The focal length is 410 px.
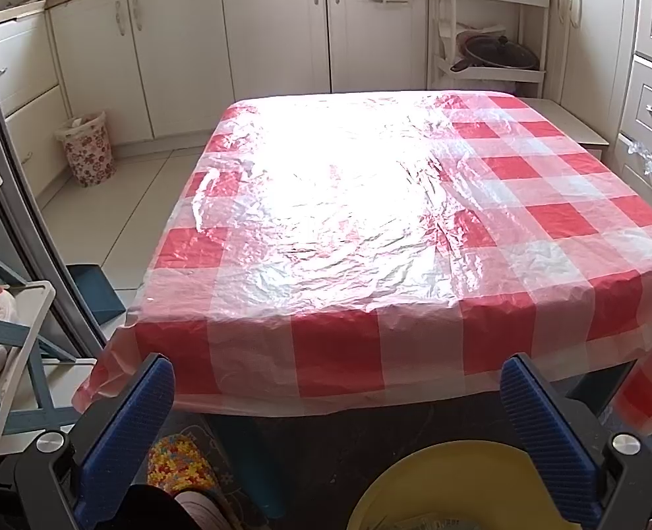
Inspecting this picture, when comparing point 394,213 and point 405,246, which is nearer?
point 405,246

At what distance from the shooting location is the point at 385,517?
0.408 metres

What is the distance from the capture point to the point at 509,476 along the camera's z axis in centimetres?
35.0

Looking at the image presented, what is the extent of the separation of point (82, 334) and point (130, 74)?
1.160 meters

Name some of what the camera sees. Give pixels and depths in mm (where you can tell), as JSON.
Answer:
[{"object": "floral waste basket", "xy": [88, 148], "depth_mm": 1333}, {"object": "red-and-white checked plastic cloth", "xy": [404, 224], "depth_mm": 338}, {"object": "yellow bin", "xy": [371, 514]}]

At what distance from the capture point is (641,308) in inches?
10.03

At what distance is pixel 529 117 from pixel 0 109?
2.601ft

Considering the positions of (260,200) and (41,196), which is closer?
(260,200)

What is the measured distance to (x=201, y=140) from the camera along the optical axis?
1.563m

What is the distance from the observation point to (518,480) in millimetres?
343

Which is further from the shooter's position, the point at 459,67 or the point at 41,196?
the point at 41,196

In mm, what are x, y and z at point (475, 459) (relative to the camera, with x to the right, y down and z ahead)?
(148, 197, 354)

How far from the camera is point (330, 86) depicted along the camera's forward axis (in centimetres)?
143.0

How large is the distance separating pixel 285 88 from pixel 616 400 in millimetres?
1433

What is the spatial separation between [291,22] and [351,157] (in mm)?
1115

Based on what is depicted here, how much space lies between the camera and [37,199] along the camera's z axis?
124.9 centimetres

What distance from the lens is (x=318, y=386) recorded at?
254 mm

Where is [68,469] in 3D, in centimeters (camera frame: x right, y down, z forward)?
(-5.4, 4.4, 6.5)
